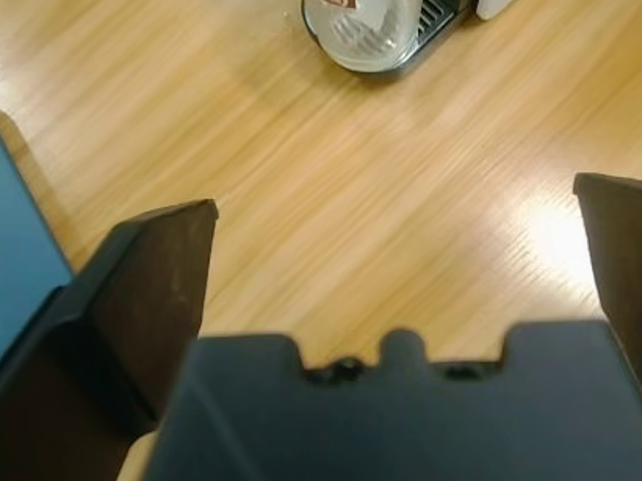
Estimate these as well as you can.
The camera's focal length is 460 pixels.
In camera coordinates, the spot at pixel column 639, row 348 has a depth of 3.4 inches.
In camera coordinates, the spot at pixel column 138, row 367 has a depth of 3.7 inches.
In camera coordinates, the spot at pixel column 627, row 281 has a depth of 3.6 inches.
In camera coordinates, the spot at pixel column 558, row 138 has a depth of 11.5 inches.
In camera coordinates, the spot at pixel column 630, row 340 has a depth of 3.6 inches.
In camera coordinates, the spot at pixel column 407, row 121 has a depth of 12.1 inches.
